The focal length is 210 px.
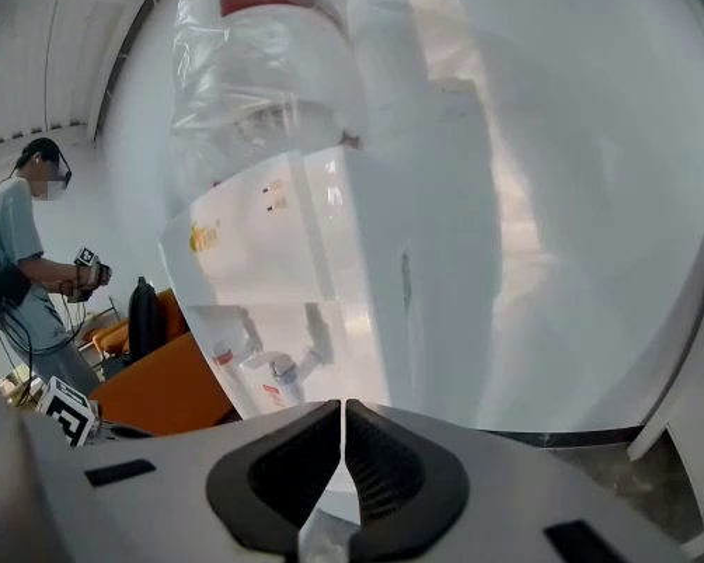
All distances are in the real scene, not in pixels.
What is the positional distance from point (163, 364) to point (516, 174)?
1.114 metres

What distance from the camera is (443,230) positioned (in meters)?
0.401

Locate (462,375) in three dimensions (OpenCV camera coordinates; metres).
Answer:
(0.291, 0.241, 0.491)

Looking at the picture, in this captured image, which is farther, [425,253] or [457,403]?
[457,403]

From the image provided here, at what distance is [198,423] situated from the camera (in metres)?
0.632

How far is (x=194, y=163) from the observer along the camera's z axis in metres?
0.747

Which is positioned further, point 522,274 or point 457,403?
point 457,403

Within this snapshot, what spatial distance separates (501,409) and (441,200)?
0.583 metres

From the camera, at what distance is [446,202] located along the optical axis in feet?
1.255

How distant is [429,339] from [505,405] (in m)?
0.315

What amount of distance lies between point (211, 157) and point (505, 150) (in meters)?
0.942

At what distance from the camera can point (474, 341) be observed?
448 mm

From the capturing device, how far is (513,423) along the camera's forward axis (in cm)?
47.1

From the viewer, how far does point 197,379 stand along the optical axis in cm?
66.5

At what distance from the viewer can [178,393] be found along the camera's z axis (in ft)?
1.947

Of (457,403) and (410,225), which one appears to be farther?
(457,403)

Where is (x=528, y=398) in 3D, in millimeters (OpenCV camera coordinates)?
(481, 302, 430)
